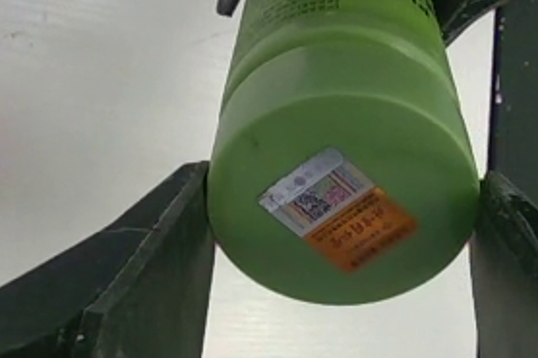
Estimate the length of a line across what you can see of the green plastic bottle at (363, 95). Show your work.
Physical size ≈ 4.4 cm
Edge pixels: (218, 133), (450, 73)
Size in pixels = √((450 − 218)² + (133 − 73)²) = 240 px
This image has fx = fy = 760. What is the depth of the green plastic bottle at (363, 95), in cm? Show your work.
Distance = focal length × physical size ÷ size in pixels = 760 × 4.4 ÷ 240 = 13.9 cm
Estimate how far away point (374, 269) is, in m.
0.140
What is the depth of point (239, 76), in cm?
14.3
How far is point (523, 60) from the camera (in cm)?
47.4
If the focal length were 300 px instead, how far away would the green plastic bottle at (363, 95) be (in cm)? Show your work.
Distance = focal length × physical size ÷ size in pixels = 300 × 4.4 ÷ 240 = 5.5 cm
